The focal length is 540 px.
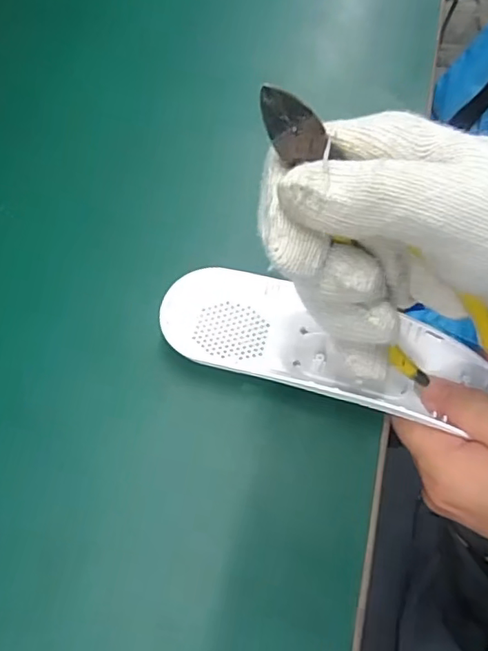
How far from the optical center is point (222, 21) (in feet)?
2.405

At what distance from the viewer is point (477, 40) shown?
0.721 metres

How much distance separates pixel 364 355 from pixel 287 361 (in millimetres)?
49

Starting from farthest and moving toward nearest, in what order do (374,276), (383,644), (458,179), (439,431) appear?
(383,644) > (439,431) > (374,276) > (458,179)

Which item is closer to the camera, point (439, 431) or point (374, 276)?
point (374, 276)

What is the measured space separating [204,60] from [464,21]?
365 millimetres

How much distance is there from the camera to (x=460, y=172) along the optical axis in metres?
0.190

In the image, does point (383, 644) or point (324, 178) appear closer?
point (324, 178)

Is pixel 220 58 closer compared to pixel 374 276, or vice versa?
pixel 374 276

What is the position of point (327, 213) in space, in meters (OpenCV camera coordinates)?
(0.030, -0.041, 0.195)

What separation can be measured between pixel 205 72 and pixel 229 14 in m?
0.083

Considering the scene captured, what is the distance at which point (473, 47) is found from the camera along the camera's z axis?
727 millimetres

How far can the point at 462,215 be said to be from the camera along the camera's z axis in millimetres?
188

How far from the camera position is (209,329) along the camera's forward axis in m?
0.284

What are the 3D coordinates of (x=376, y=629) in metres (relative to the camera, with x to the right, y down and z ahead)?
(0.093, 0.213, 0.409)

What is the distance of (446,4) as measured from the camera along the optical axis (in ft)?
2.575

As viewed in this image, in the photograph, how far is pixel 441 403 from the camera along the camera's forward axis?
265mm

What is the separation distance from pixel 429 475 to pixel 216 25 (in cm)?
69.5

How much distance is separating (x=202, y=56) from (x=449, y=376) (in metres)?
0.646

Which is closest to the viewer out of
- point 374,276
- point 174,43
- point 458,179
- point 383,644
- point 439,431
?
point 458,179

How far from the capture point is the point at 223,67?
2.544 feet

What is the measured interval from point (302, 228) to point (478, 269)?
0.213 ft

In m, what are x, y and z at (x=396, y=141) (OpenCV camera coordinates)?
(0.057, -0.070, 0.203)
